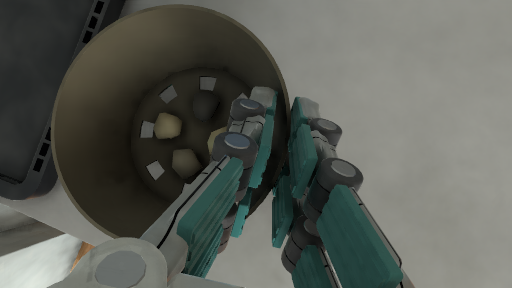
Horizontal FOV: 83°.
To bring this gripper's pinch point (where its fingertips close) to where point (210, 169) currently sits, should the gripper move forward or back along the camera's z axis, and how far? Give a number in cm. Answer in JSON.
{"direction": "back", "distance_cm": 6.1}

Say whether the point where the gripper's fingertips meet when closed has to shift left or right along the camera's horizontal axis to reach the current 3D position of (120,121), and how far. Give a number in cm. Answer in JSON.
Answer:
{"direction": "left", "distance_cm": 10.2}

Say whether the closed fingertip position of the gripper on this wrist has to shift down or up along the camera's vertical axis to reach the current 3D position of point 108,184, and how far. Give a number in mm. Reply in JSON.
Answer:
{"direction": "down", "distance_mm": 23}

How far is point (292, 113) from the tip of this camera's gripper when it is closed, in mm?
21

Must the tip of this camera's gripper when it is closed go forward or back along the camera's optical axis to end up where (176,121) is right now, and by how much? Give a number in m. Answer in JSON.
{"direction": "forward", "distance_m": 0.049}

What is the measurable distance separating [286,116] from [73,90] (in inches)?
4.75

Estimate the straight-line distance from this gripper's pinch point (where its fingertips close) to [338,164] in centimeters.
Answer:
5.4

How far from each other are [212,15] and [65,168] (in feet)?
0.373

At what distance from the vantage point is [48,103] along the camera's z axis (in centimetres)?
23.6

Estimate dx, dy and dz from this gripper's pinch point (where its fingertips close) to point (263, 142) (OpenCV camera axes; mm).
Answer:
(-7, -3, -47)

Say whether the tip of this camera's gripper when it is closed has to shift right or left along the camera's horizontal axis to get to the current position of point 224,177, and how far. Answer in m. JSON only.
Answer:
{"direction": "left", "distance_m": 0.018}

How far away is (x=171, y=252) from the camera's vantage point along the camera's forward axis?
0.061 m

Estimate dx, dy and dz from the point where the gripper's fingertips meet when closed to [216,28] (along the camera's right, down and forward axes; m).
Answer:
(-0.031, -0.067, 0.015)

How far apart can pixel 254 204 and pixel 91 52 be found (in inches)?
4.85

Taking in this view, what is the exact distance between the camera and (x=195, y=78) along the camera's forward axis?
8.25 inches

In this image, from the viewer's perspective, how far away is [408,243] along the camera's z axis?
0.224m

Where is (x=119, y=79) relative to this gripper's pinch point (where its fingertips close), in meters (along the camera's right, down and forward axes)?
(-0.097, -0.043, 0.037)

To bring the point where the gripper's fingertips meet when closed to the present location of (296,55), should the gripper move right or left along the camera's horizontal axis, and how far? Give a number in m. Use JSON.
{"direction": "right", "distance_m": 0.024}

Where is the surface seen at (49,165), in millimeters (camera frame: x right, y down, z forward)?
(-162, 17, 228)

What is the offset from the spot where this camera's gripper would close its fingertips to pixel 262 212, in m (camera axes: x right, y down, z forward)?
(-0.004, 0.053, 0.083)
